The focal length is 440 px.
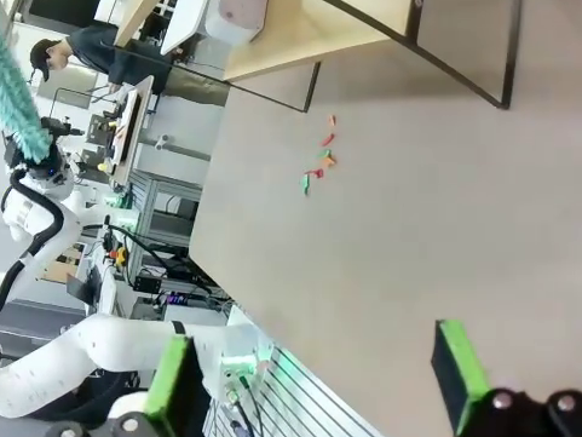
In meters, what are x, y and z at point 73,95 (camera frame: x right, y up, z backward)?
(-2.704, 1.556, -4.909)

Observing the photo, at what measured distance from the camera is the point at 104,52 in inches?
84.00

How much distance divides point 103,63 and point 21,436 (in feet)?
10.416

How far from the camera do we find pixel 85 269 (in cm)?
287.7

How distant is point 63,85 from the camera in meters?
4.823

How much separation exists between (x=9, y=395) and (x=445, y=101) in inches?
36.03

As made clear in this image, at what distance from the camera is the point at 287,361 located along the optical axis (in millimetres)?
870

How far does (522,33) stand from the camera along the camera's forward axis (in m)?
0.395

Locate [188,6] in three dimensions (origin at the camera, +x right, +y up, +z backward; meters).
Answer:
(-0.432, 0.920, -1.726)

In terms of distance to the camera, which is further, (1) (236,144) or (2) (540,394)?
(1) (236,144)

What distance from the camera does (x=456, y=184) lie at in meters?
0.447

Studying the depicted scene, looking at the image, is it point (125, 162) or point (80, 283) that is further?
point (80, 283)

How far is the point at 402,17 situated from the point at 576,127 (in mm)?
187

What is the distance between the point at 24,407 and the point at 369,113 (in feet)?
2.781

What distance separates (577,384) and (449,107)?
0.319 metres

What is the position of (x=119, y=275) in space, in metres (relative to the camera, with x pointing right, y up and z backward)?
(-0.927, -0.311, -2.252)

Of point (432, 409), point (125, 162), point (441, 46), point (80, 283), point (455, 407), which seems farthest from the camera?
point (80, 283)

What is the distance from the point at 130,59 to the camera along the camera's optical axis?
7.077 ft

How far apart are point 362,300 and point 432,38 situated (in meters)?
0.339

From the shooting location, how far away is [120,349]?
781 millimetres

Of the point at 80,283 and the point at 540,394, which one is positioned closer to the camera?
the point at 540,394

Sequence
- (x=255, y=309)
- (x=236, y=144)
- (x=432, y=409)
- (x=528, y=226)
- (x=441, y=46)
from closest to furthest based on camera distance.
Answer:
(x=528, y=226) → (x=432, y=409) → (x=441, y=46) → (x=255, y=309) → (x=236, y=144)

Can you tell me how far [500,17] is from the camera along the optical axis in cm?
41.9
